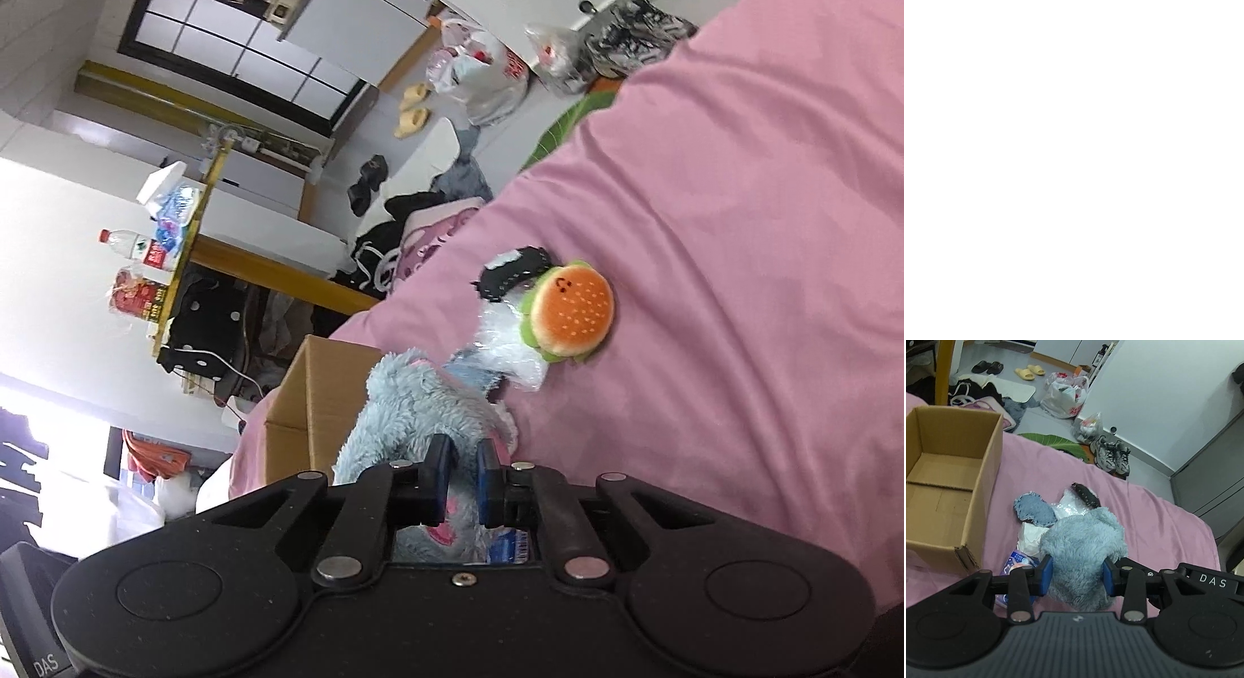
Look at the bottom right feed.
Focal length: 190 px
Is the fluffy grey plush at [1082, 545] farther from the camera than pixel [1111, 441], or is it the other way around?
pixel [1111, 441]

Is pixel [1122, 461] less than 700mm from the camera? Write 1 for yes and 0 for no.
0

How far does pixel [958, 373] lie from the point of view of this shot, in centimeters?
approx. 111.0cm

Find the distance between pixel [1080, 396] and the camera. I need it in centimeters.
approx. 111.8cm

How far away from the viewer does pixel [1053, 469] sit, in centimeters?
approx. 34.3cm

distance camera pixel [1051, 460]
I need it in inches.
approx. 13.7in

